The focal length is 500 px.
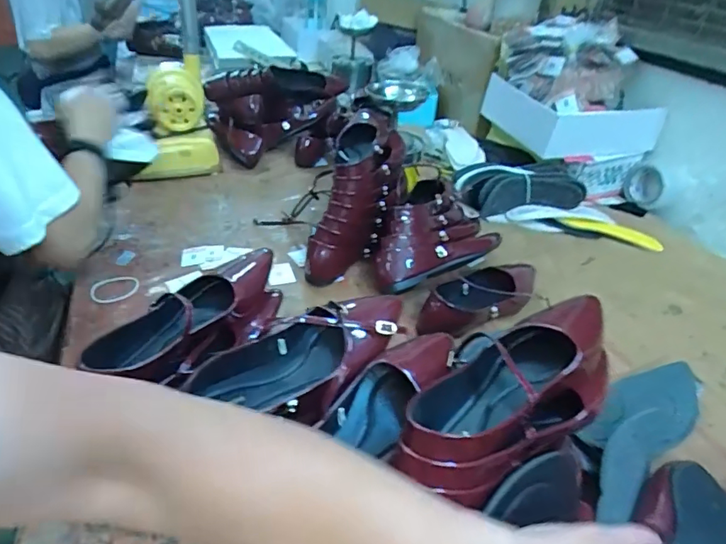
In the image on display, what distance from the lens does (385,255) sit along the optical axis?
0.788m

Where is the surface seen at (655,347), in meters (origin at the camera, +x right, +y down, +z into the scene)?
(0.432, 0.110, 0.789)

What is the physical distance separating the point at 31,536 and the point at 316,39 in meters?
2.099

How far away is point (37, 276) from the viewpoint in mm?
664

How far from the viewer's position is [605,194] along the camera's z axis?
1.252 m

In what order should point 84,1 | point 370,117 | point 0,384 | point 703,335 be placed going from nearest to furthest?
point 0,384 < point 703,335 < point 370,117 < point 84,1

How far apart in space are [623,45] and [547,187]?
443 millimetres

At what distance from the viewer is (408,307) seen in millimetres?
801

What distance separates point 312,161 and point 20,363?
1.074 metres

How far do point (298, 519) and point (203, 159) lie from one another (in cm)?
103.9

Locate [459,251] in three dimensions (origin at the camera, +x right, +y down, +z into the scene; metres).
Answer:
(0.153, -0.034, 0.823)

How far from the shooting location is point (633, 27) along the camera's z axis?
1.239m

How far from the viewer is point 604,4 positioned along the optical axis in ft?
4.249

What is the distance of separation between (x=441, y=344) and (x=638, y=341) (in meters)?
0.423

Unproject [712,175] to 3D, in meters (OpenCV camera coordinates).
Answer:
(0.723, -0.203, 1.098)

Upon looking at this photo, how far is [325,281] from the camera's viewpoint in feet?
2.728

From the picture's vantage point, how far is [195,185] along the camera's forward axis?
1135 millimetres

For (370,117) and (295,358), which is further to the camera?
(370,117)

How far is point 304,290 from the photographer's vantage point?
0.825 metres

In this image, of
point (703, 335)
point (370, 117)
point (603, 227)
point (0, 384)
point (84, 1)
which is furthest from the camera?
point (84, 1)

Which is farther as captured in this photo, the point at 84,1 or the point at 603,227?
the point at 84,1

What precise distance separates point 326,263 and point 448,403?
0.401m

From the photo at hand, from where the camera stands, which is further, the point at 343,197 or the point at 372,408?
the point at 343,197
